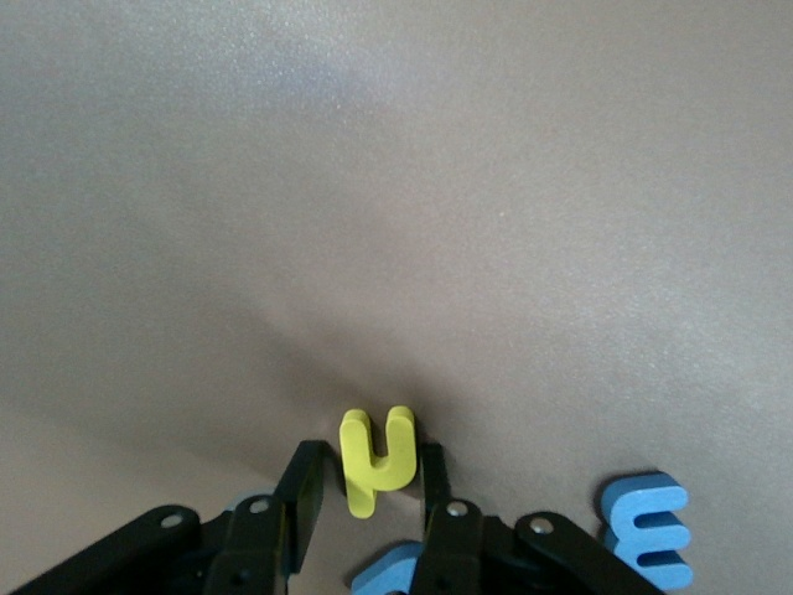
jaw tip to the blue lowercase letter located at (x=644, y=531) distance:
8.9 cm
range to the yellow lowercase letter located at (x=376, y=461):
15.1 cm
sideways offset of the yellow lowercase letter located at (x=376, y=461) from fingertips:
right: 0.3 cm
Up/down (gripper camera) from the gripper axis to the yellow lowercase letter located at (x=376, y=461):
up
